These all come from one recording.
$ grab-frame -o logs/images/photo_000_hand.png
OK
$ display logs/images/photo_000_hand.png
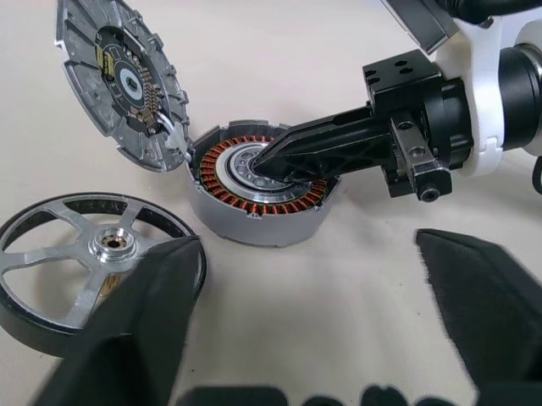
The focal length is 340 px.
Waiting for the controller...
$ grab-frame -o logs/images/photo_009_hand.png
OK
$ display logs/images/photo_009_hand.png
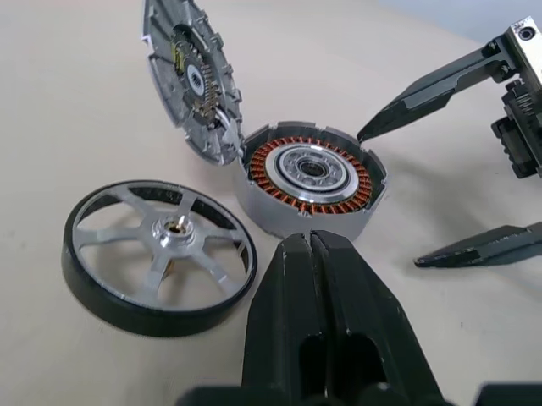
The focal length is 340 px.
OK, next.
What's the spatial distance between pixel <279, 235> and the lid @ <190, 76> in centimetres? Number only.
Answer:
9.2
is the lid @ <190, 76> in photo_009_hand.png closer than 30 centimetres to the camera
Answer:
yes
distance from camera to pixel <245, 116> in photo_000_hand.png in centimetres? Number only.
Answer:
25.8
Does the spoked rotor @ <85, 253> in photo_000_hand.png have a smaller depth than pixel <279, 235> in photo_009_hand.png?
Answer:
yes
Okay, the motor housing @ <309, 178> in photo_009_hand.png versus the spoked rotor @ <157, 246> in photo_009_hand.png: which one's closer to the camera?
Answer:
spoked rotor
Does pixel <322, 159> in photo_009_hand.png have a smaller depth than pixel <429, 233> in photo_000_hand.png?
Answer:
no
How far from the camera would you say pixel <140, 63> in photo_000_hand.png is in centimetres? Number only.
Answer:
16.5
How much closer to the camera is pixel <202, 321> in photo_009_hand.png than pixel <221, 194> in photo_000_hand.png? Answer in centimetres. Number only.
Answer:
4.7
